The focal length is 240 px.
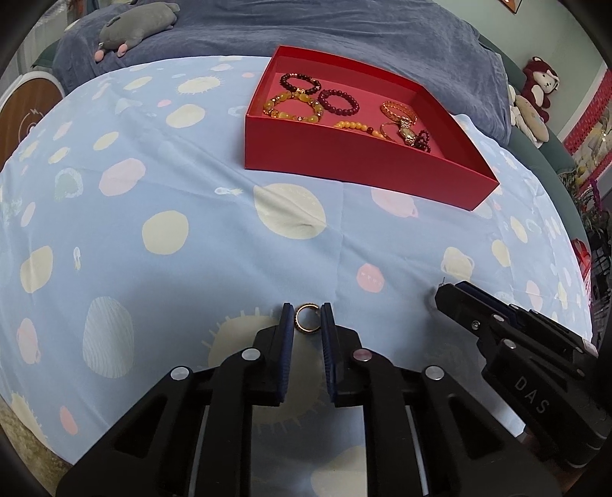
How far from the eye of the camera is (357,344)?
0.283 ft

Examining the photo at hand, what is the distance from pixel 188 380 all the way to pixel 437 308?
5.67 inches

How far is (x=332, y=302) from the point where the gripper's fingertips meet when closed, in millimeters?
16

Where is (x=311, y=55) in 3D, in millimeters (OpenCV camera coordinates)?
(8, -285, 261)

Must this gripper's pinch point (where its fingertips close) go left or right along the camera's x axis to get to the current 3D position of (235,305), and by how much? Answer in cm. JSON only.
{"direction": "left", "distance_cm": 3.9}

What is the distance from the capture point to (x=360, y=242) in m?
0.160

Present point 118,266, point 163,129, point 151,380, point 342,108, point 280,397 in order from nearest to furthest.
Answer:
point 280,397, point 151,380, point 118,266, point 163,129, point 342,108

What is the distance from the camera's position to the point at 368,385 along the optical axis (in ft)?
0.208

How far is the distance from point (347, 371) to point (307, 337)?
5.2 centimetres

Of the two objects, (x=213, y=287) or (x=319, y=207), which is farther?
(x=319, y=207)

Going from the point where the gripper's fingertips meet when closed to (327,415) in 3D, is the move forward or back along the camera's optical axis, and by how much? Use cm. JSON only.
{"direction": "back", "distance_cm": 2.9}

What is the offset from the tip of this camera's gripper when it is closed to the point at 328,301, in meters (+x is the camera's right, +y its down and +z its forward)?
(0.013, -0.004, 0.005)

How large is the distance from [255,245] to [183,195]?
68mm

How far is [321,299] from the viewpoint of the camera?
0.135 metres

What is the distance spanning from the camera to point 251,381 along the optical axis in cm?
6.5

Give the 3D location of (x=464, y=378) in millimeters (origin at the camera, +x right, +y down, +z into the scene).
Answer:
(115, 94, 123)

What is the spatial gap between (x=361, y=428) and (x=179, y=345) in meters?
0.109

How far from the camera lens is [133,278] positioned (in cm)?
11.4

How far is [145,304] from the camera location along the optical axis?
109 mm

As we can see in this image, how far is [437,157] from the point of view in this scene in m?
0.155

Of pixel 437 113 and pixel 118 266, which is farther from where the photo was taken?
pixel 437 113

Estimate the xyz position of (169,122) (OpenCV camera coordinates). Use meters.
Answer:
(-0.143, -0.132, 0.189)

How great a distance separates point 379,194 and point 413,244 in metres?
0.051

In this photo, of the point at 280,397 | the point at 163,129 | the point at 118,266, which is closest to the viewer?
the point at 280,397

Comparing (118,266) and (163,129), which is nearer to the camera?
(118,266)

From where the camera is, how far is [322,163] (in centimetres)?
16.9
